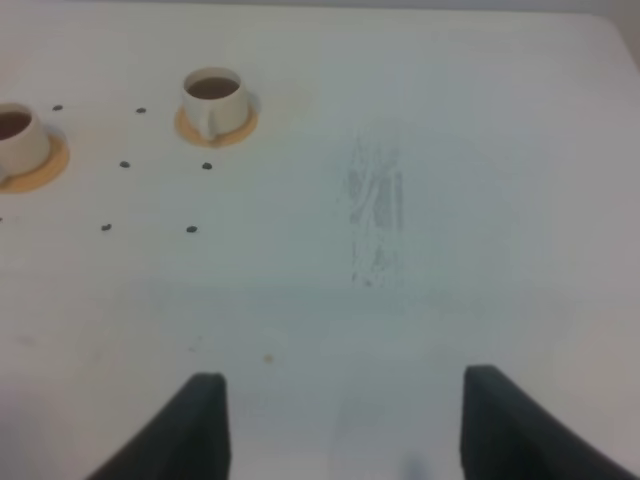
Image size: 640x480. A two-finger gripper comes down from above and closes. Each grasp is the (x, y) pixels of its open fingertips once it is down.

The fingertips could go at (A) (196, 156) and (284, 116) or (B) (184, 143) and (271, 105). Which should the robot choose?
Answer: B

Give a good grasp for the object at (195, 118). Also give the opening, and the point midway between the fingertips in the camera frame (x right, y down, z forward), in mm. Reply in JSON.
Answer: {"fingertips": [[177, 121], [255, 102]], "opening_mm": 71, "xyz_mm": [-93, -115, 541]}

